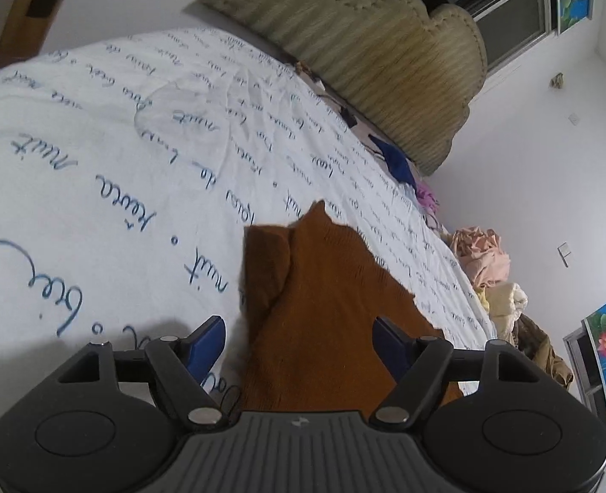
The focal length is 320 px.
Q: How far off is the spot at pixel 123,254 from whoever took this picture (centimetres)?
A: Around 14.7 centimetres
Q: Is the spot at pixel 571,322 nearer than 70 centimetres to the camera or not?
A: No
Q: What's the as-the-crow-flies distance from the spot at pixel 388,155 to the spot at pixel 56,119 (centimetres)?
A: Around 124.7 centimetres
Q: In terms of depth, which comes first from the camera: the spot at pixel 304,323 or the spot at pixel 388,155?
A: The spot at pixel 304,323
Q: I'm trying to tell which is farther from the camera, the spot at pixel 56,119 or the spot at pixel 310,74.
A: The spot at pixel 310,74
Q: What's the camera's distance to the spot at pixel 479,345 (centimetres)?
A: Around 69.5 centimetres
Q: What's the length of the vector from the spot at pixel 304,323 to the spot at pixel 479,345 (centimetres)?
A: Around 66.3 centimetres
